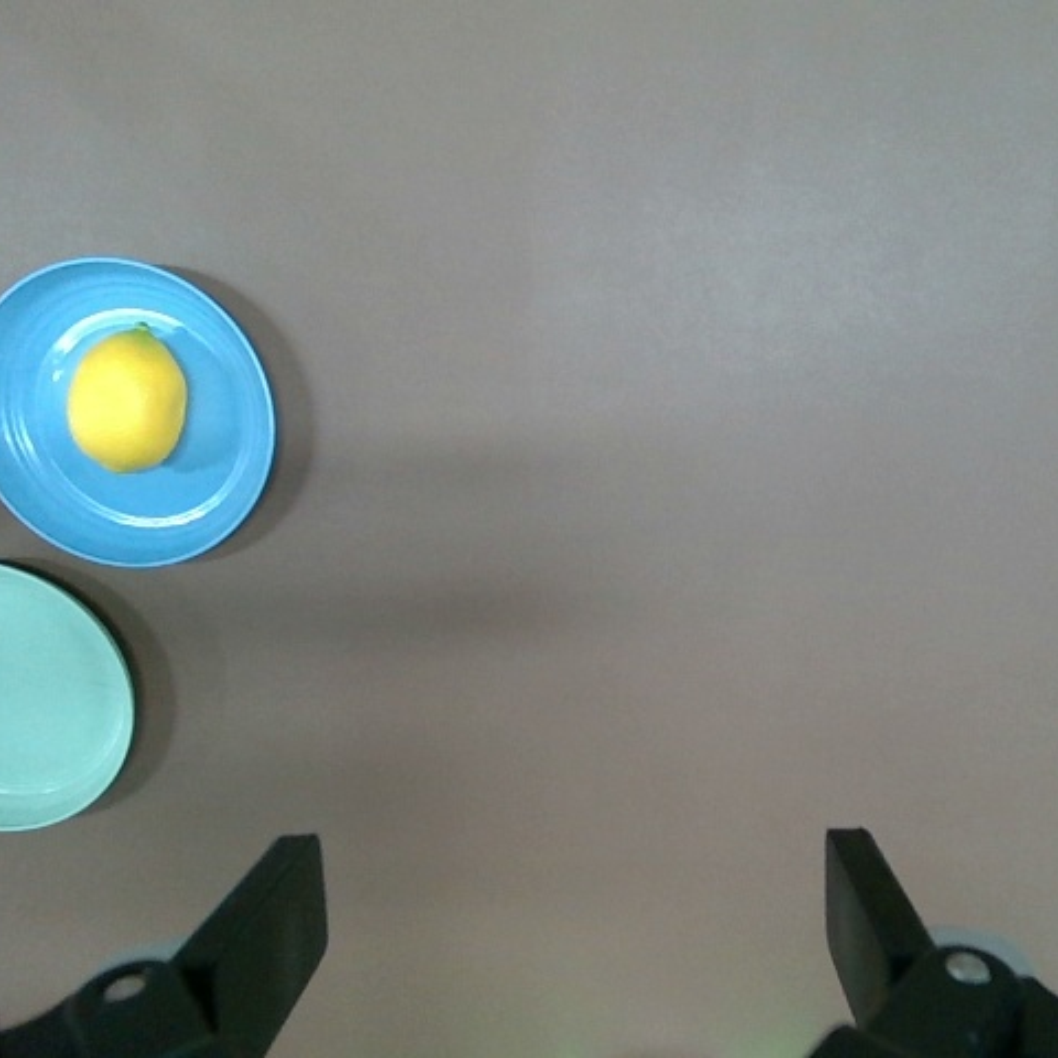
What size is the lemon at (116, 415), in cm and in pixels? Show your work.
Actual span: about 7.8 cm
Opposite edges: (82, 450), (174, 358)
Span in the image = sqrt((174 - 82)^2 + (450 - 358)^2) = 130 px
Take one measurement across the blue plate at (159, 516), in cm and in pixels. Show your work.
Actual span: about 20.0 cm
Opposite edges: (119, 258), (119, 565)
Span in the image = 565 - 258 = 307 px
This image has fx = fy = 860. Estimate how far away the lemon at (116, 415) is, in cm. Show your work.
Distance = focal length * actual span / span in the image = 860 * 7.8 / 130 = 51.6 cm
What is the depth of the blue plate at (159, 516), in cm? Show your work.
Distance = focal length * actual span / span in the image = 860 * 20.0 / 307 = 56.0 cm
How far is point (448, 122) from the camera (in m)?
0.539
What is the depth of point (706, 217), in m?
0.549
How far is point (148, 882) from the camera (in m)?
0.641
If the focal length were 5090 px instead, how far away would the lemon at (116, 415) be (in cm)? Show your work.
Distance = focal length * actual span / span in the image = 5090 * 7.8 / 130 = 305.4 cm
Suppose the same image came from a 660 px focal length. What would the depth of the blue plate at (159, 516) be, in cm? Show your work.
Distance = focal length * actual span / span in the image = 660 * 20.0 / 307 = 43.0 cm
